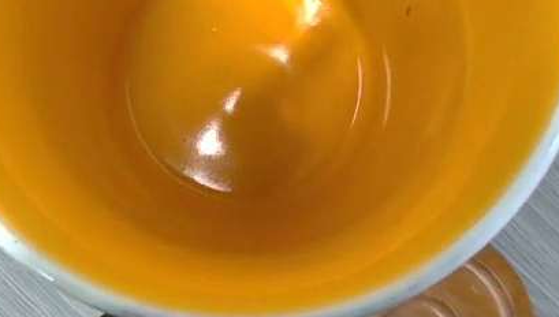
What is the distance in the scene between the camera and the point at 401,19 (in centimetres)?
12.8

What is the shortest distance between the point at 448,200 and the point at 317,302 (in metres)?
0.025

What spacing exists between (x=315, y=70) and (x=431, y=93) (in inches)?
1.87

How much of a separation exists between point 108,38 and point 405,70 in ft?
0.225

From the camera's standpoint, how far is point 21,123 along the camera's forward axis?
3.52 inches

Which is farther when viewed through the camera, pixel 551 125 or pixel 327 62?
pixel 327 62

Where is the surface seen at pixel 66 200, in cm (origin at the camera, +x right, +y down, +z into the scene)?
(-3.1, 0.6, 8.5)

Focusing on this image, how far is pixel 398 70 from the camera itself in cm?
13.3

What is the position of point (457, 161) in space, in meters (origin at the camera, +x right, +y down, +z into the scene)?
(0.027, 0.001, 0.091)

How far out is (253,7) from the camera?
15.5 centimetres

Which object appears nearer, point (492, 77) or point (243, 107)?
point (492, 77)

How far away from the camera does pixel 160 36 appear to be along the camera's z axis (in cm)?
15.5

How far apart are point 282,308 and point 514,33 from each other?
0.173ft

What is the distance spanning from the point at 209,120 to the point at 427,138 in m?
0.068

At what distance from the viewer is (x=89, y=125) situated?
123 millimetres

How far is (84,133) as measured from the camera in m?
0.119

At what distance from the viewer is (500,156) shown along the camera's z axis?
0.082m

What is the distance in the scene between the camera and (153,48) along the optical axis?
155mm

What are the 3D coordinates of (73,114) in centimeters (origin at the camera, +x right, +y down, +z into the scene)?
(-4.1, -0.9, 11.5)

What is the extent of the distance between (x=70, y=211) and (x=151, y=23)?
84 millimetres
